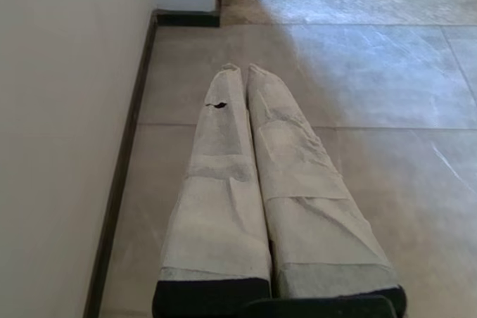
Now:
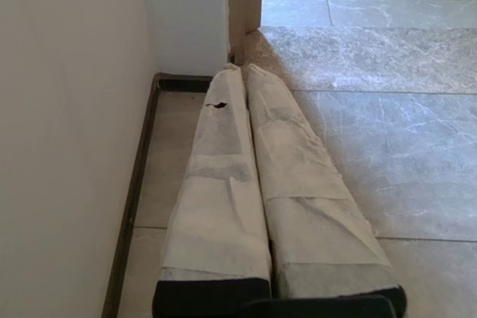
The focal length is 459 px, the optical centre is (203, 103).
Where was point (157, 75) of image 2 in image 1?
[154, 11]
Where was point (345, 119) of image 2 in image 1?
[315, 45]
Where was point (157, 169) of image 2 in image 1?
[157, 83]
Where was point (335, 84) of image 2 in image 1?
[308, 19]
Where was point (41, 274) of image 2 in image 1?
[74, 101]
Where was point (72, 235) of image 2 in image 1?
[94, 91]
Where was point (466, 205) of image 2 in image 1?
[412, 104]
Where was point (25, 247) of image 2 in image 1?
[65, 71]
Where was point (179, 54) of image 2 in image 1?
out of view
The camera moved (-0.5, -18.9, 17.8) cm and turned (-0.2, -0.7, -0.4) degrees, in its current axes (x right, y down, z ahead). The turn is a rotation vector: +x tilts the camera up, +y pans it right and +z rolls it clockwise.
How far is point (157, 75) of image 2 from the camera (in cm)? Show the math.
In image 1: (154, 11)
Lens distortion: small
Corrected for the turn = (154, 11) rotated by (0.2, 0.7, 0.4) degrees = (160, 9)
Disparity in y = 9 − 75 = -66 px
Pixels from centre = 9 − 103 = -94 px
Depth = (focal length × move down − pixels from centre × move ahead) ÷ disparity = (459 × (-18.9) − (-94) × 17.8) ÷ (-66) = (-8675.1 − (-1673.2)) ÷ (-66) = -7001.9 ÷ (-66) = 106.1 cm
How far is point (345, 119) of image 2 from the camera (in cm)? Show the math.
In image 1: (315, 45)
Lens distortion: small
Corrected for the turn = (315, 45) rotated by (0.2, 0.7, 0.4) degrees = (321, 44)
Disparity in y = 44 − 119 = -75 px
Pixels from centre = 44 − 103 = -59 px
Depth = (focal length × move down − pixels from centre × move ahead) ÷ disparity = (459 × (-18.9) − (-59) × 17.8) ÷ (-75) = (-8675.1 − (-1050.2)) ÷ (-75) = -7624.9 ÷ (-75) = 101.7 cm
